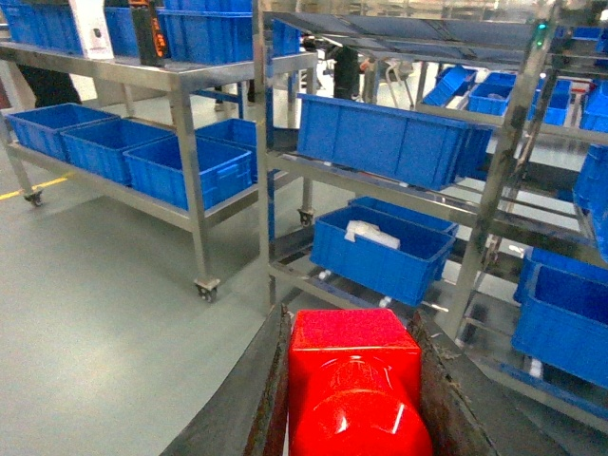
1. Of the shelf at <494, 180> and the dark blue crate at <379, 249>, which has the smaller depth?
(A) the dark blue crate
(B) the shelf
B
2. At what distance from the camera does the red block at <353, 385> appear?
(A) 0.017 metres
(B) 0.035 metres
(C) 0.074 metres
C
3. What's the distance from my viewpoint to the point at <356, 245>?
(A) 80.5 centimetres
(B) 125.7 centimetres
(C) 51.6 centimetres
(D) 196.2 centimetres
B
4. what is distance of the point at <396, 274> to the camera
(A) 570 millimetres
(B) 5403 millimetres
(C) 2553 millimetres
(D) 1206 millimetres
D
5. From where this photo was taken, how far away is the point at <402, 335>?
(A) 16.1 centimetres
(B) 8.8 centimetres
B
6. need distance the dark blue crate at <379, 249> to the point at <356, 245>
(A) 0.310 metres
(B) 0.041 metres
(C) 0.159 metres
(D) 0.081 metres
D
